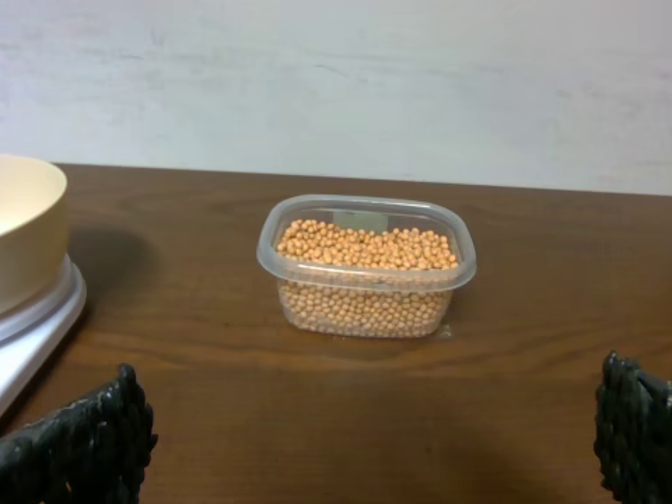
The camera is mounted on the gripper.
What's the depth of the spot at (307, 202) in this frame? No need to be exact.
Looks like 38 cm.

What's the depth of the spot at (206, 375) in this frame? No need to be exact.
Looks like 32 cm.

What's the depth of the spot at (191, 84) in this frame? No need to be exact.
Looks like 55 cm.

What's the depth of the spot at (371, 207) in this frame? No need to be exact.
Looks like 39 cm.

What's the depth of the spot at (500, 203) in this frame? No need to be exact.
Looks like 56 cm.

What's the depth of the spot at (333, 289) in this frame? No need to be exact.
Looks like 31 cm.

